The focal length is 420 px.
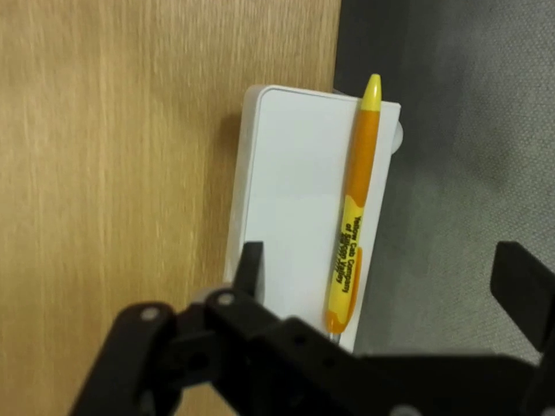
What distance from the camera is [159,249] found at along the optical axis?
0.278 m

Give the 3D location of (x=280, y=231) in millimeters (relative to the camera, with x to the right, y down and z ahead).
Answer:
(2, 11, 195)

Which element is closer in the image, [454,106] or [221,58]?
[221,58]

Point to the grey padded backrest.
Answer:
[531,144]

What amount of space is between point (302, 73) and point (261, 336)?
0.212m

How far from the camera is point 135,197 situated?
0.874 ft

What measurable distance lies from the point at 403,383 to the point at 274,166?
0.120 m

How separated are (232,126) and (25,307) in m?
0.170

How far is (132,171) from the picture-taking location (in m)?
0.262

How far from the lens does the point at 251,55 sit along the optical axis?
10.23 inches

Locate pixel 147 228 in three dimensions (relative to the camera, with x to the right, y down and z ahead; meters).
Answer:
(-0.082, 0.013, 0.273)

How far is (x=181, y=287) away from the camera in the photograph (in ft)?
0.945

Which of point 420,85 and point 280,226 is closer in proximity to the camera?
point 280,226

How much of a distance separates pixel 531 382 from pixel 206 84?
23.0 cm

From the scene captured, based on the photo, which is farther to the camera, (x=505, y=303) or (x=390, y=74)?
(x=390, y=74)

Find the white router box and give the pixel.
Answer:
[294, 190]

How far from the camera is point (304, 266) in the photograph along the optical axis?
20.2 cm

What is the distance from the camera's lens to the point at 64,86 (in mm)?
243

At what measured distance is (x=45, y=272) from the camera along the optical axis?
0.266 m
